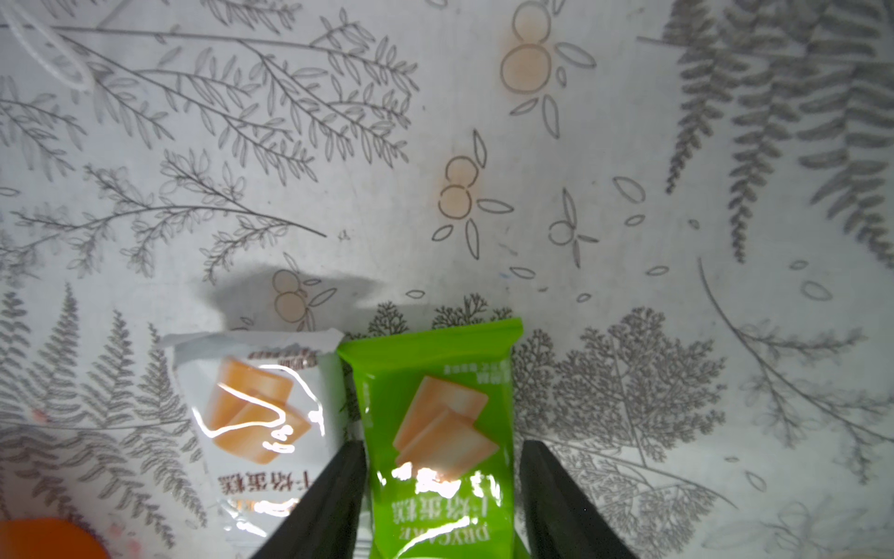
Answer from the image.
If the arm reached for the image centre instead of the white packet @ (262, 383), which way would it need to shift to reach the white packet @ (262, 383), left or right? Left.
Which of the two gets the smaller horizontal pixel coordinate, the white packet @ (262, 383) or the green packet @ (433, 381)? The white packet.
